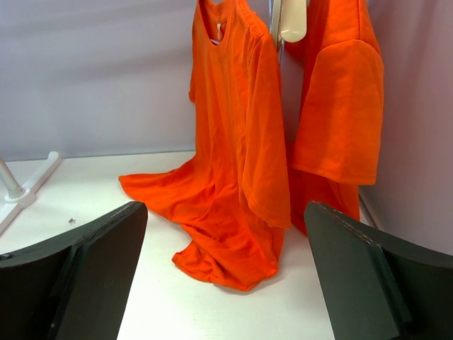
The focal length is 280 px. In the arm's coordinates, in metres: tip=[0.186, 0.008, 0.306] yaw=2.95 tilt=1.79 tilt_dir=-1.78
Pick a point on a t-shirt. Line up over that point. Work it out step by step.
T-shirt: at (227, 196)
Going straight down, the gripper lands: below the picture
Gap right in the picture ~ -0.021 m
Gap up in the picture ~ 0.316 m
Picture right, in the arm's axes = (cos(yaw), sin(yaw)) = (cos(2.95), sin(2.95)) = (-0.982, 0.190)
Picture up, in the arm's axes = (-sin(yaw), cos(yaw)) = (-0.190, -0.982)
Move = gap right * picture right + gap up * picture up = -0.021 * (-0.982, 0.190) + 0.316 * (-0.190, -0.982) = (-0.039, -0.314) m
New position = tip + move = (0.186, 0.008) + (-0.039, -0.314) = (0.147, -0.306) m
Length of the move = sqrt((-0.039)**2 + (-0.314)**2) = 0.316 m
Lined up before moving (within 0.02 m)? 0.316 >= 0.02, so no
